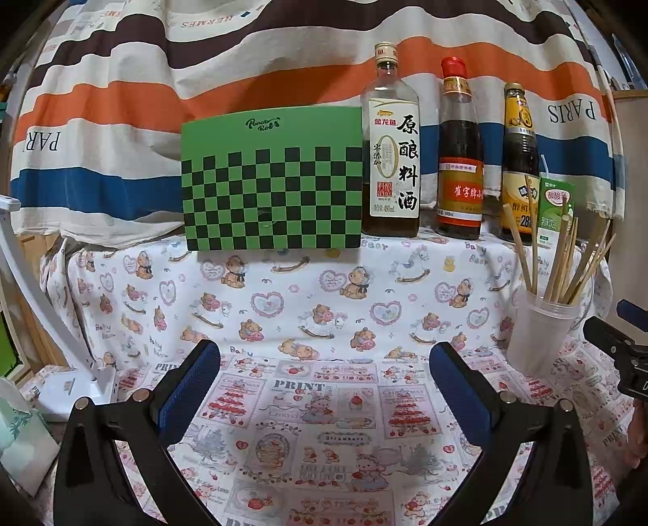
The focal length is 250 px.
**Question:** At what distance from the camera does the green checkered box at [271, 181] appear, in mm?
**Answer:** 207

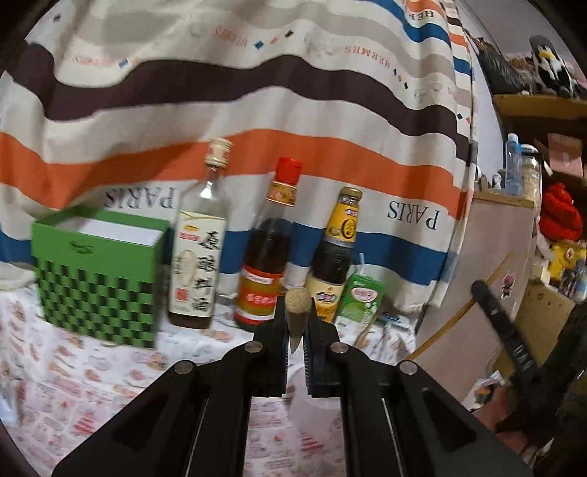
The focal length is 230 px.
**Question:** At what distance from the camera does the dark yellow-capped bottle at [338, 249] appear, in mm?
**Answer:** 329

